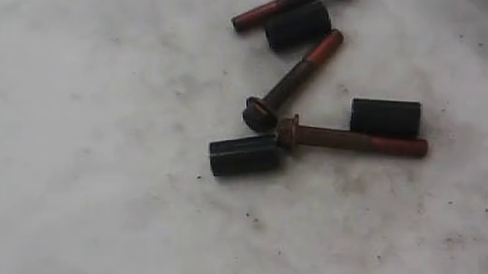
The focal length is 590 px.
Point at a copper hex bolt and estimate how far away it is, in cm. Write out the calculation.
Pixel: (292, 133)
Edge pixels: (277, 131), (426, 142)
Size in the image = sqrt((426 - 277)^2 + (142 - 131)^2) = 149 px
Actual size ≈ 7.4 cm
Distance = focal length * actual size / size in the image = 590 * 7.4 / 149 = 29.3 cm
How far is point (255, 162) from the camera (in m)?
0.292
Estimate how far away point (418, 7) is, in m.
0.339
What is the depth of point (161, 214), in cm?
29.8
